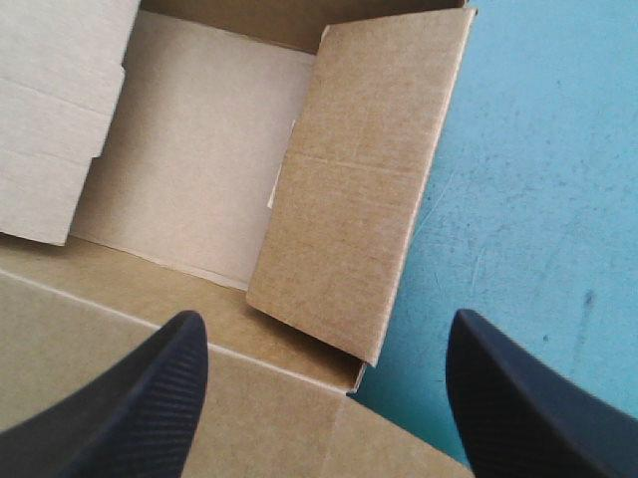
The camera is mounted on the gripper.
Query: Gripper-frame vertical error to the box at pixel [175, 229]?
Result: down 6.3 centimetres
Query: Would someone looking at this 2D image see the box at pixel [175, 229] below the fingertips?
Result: no
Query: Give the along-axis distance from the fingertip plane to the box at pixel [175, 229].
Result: approximately 22.9 centimetres
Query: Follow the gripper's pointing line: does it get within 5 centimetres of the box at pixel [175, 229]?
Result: no
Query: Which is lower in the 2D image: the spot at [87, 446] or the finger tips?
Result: the spot at [87, 446]
